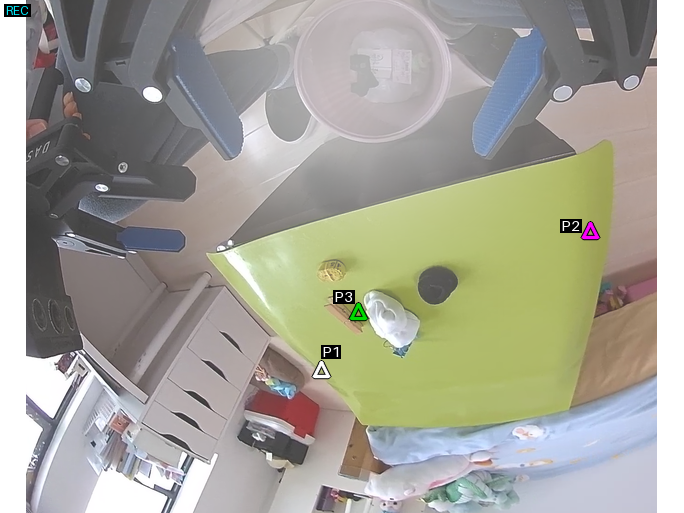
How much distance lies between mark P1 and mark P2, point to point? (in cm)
45.9
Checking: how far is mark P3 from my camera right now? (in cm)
33.6
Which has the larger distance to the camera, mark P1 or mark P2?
mark P1
